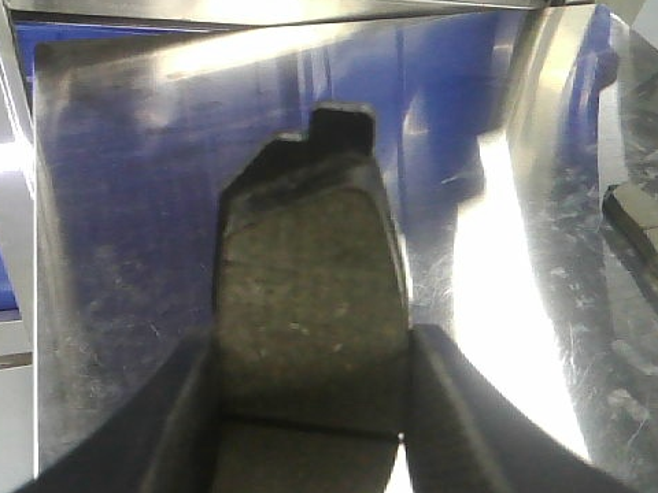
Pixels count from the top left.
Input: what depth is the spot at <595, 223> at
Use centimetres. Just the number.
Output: 49.9
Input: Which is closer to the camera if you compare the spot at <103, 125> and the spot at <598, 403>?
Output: spot at <598, 403>
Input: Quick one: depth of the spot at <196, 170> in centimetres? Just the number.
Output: 49.5
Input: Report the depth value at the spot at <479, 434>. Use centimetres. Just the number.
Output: 8.4
